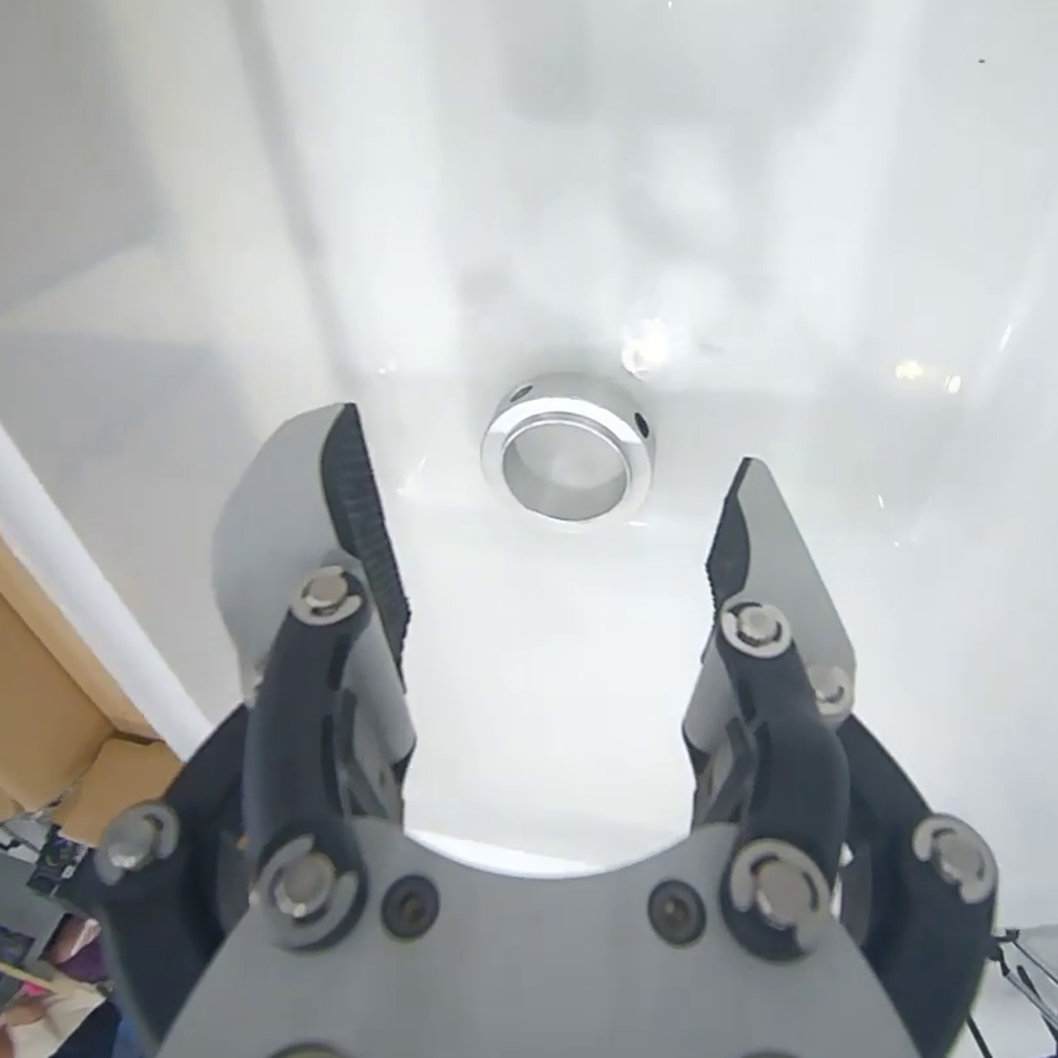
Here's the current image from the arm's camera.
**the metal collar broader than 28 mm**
Yes

